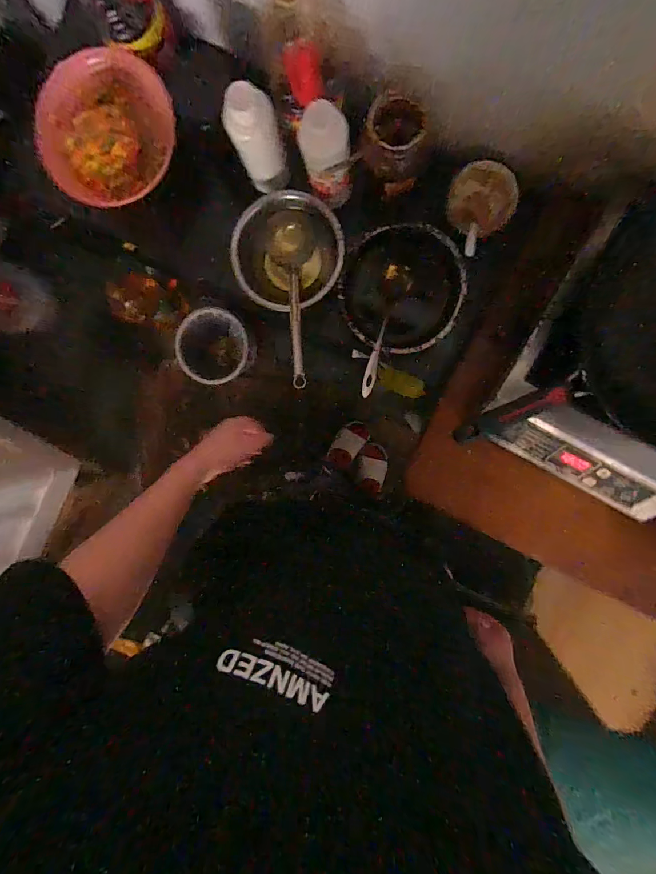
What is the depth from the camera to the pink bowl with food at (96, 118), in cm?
70.6
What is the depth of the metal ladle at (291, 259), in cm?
69.6
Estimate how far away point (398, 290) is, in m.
0.69
